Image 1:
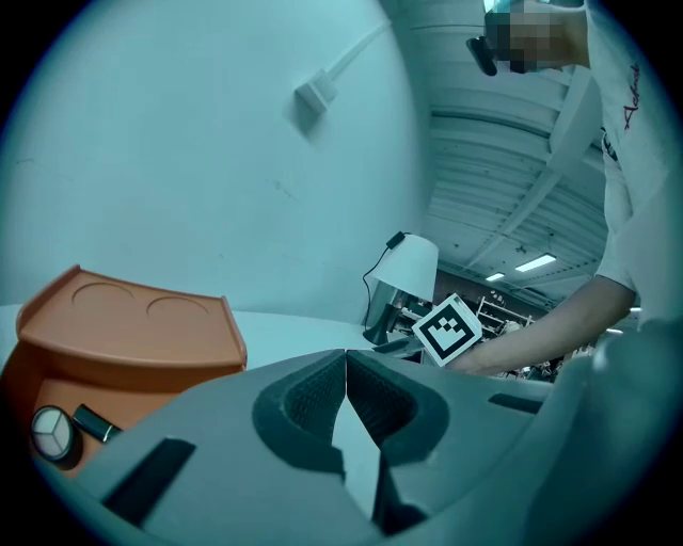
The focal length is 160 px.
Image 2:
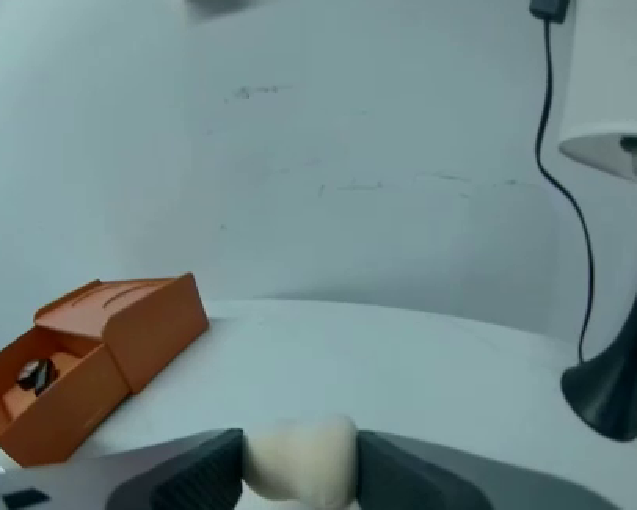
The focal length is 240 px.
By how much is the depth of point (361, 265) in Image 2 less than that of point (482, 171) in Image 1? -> 107 cm
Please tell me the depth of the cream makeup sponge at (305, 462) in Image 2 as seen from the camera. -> 7 cm
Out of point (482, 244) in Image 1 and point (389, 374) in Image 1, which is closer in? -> point (389, 374) in Image 1
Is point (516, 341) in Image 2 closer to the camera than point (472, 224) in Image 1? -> yes
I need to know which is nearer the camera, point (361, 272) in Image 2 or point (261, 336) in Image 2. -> point (261, 336) in Image 2
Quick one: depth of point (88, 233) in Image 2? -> 37 cm
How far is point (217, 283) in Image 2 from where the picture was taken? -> 38 cm
